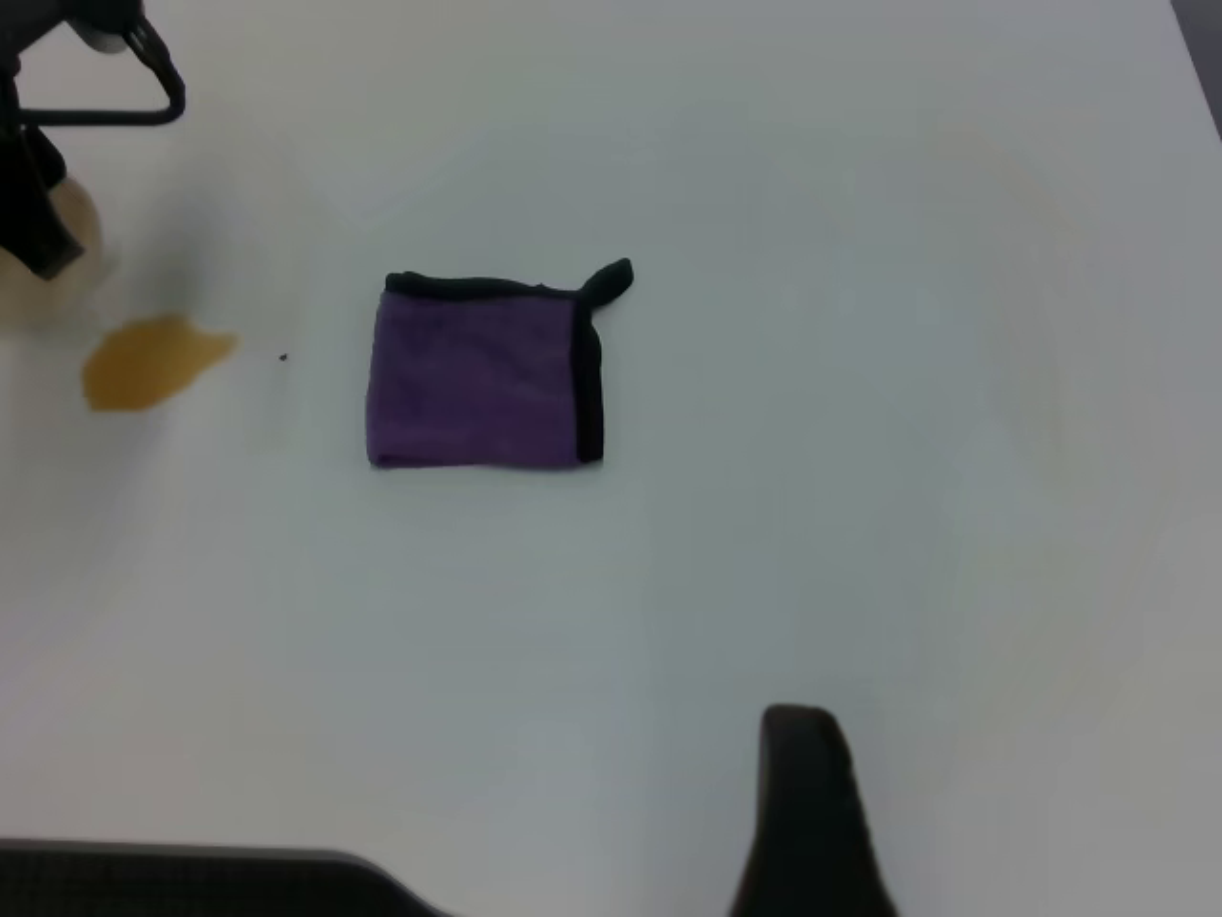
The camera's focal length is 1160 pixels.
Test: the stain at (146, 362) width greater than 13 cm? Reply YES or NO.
NO.

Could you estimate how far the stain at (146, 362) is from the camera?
58.9 cm.

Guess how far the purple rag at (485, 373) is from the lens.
57.1 cm.

